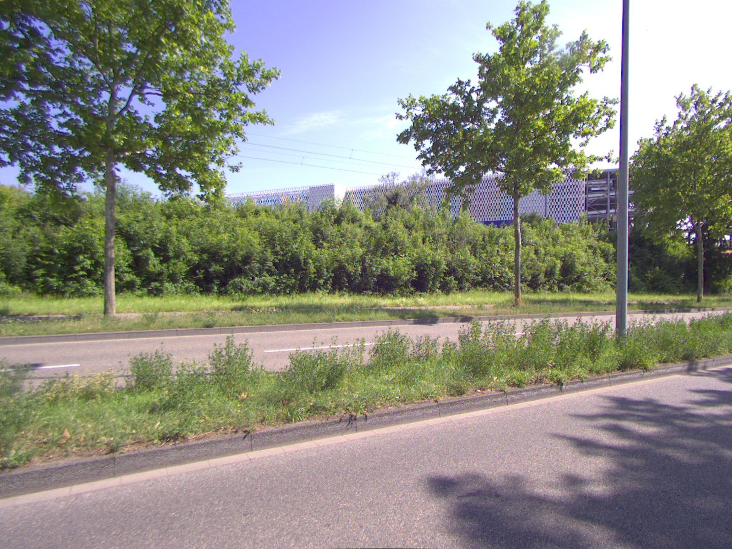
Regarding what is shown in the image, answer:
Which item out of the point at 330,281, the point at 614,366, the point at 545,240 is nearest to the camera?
the point at 614,366

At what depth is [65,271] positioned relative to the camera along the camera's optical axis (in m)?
21.1

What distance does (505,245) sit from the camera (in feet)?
115

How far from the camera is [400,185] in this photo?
70.8 meters

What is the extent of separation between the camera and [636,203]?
26.1 metres

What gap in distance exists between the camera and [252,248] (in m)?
25.0

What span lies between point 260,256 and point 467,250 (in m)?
17.6

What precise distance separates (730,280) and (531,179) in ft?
158

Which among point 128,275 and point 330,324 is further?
point 128,275

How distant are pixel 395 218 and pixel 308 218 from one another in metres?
7.37

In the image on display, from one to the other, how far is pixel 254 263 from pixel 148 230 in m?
5.42

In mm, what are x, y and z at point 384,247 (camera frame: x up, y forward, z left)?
(1607, 27953, -1151)

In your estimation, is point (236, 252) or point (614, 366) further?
point (236, 252)

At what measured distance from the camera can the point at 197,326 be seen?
445 inches

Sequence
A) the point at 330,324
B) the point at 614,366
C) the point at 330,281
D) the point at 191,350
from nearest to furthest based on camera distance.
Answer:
the point at 614,366, the point at 191,350, the point at 330,324, the point at 330,281

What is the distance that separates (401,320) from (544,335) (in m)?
6.43

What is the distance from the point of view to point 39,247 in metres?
21.2

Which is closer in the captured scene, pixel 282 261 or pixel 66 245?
pixel 66 245

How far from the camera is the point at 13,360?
7.58m

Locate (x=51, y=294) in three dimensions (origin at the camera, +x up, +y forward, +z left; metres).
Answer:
(-0.82, 20.01, 13.46)

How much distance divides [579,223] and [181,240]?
3875cm

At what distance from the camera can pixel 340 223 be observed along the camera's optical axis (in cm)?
3153

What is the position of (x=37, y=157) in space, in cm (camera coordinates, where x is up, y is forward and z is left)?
(321, 1339, 938)
